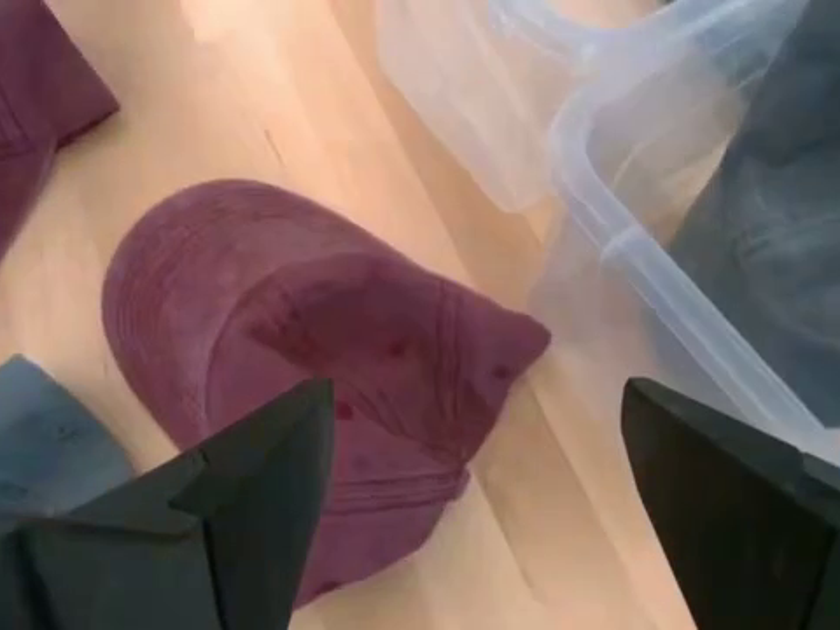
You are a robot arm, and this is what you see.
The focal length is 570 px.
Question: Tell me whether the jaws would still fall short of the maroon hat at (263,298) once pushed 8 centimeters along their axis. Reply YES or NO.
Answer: YES

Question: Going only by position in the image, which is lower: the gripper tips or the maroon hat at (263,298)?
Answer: the gripper tips

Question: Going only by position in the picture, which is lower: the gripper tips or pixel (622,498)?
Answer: pixel (622,498)

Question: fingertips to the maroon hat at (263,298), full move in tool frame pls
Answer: left by 0.088 meters, down by 0.026 meters, forward by 0.146 meters

